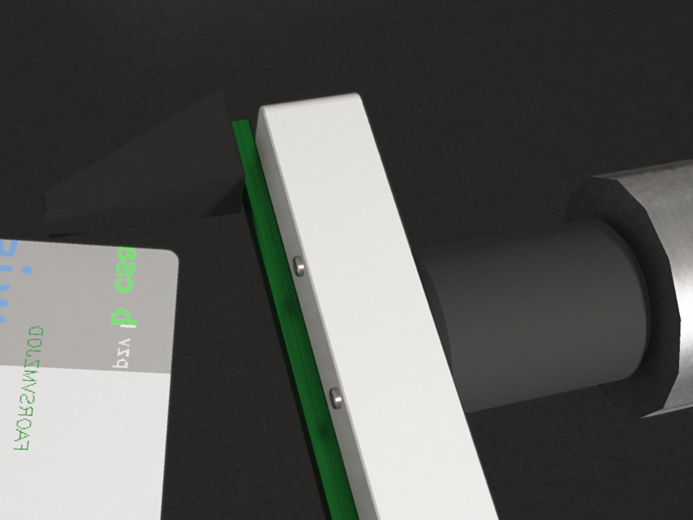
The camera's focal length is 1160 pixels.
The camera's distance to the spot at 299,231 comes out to eleven inches.
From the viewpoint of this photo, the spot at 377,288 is eleven inches away.
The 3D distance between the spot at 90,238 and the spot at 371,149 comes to forty-five inches.
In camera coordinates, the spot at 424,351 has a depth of ten inches.
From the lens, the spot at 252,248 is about fifty-five inches away.
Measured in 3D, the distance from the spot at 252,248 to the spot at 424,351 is forty-five inches.
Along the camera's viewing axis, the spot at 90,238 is fifty-five inches out.
